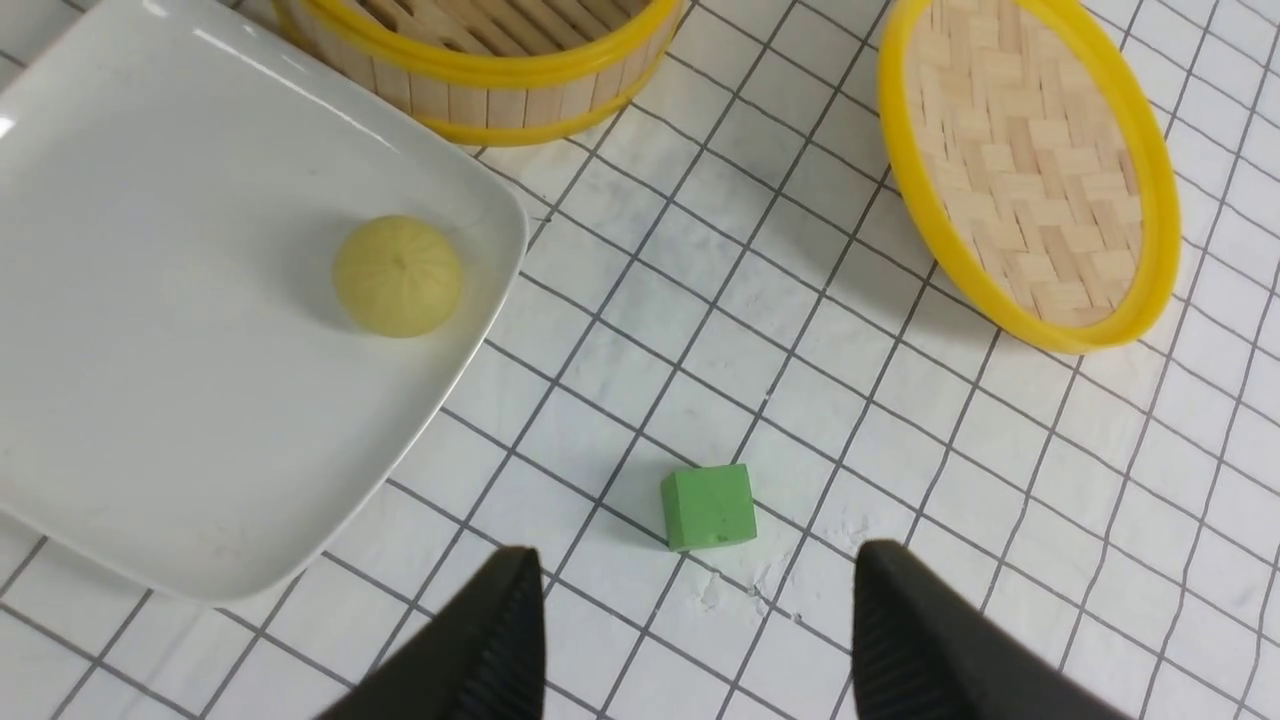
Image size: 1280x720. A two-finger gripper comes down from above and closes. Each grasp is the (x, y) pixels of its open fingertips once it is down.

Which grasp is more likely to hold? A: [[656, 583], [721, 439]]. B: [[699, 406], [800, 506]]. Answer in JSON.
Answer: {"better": "A", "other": "slips"}

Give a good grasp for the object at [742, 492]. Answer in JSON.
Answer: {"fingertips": [[642, 521], [757, 507]]}

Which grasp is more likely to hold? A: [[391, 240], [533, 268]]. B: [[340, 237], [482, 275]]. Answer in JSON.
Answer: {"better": "B", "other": "finger_hits_object"}

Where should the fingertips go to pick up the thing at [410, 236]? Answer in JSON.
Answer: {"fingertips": [[313, 299], [482, 278]]}

